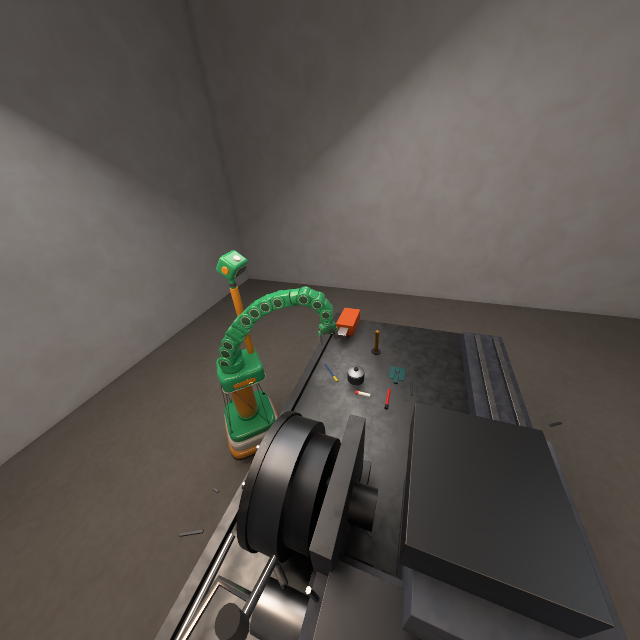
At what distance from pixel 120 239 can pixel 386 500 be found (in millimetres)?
3547

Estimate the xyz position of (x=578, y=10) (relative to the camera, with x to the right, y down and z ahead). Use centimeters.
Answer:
(232.8, -278.8, 234.6)

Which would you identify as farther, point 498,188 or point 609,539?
point 498,188

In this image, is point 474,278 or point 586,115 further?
point 474,278

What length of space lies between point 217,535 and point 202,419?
170.3cm

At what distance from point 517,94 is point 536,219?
4.519 feet

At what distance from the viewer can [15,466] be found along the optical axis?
226.0 cm

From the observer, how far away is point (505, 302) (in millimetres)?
3900

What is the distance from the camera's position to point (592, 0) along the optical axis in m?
2.295

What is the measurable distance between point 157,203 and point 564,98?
4.649m

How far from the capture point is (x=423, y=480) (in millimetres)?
606

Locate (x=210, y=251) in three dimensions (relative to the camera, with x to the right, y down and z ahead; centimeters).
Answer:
(-178.4, -111.6, 424.3)

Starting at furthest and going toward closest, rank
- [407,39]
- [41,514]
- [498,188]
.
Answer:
[498,188] > [407,39] > [41,514]

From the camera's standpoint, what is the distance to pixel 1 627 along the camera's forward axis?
146.7cm

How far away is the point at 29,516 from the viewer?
192.8 centimetres

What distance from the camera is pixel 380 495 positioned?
3.727 feet

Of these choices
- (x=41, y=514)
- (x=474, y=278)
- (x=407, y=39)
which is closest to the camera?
(x=41, y=514)

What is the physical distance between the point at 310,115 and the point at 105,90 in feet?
7.339

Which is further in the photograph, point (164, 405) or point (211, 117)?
point (211, 117)

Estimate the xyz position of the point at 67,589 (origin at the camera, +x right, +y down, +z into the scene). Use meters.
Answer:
(-1.534, 1.637, 1.582)

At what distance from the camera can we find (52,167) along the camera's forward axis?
2.326 m

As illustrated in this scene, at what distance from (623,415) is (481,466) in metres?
2.893

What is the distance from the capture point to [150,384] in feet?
9.798
